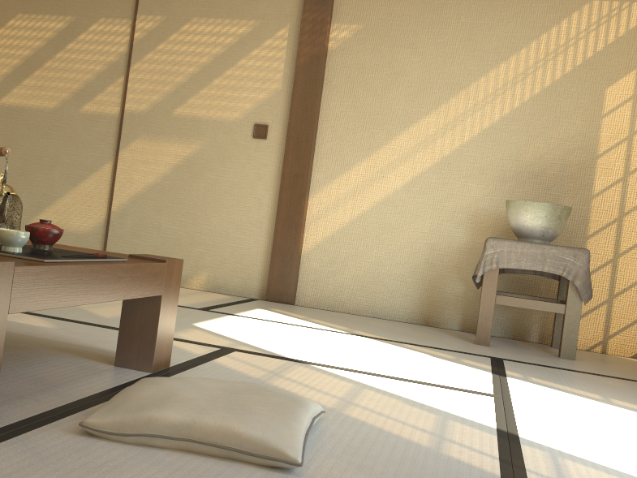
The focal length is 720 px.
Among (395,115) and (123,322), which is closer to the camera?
(123,322)

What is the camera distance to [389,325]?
14.3ft

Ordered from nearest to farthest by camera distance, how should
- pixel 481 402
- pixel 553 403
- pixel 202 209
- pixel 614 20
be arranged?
pixel 481 402 < pixel 553 403 < pixel 614 20 < pixel 202 209

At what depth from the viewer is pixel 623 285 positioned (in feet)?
14.5

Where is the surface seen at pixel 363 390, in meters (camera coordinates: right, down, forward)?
(0.15, 0.49, 2.36)

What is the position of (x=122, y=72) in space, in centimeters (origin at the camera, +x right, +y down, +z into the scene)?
(-145, -123, 523)

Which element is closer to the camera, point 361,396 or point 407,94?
point 361,396

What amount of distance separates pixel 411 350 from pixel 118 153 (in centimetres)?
283

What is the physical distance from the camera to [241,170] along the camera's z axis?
16.3 ft

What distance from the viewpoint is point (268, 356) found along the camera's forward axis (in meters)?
2.74

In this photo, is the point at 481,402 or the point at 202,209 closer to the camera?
the point at 481,402

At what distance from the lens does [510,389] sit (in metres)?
2.74

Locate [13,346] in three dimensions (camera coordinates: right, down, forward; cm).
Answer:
(-98, 35, 229)

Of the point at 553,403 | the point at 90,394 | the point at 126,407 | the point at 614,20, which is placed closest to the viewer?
the point at 126,407

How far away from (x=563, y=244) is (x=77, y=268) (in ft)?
11.5

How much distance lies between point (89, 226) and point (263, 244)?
53.4 inches

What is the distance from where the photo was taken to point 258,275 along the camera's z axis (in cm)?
494

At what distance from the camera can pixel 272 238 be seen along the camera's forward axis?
492 centimetres

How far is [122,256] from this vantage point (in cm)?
220

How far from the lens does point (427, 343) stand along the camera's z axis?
374 centimetres

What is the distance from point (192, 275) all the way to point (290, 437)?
3626mm

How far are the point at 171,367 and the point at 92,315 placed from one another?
1.02m

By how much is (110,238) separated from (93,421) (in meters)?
3.84
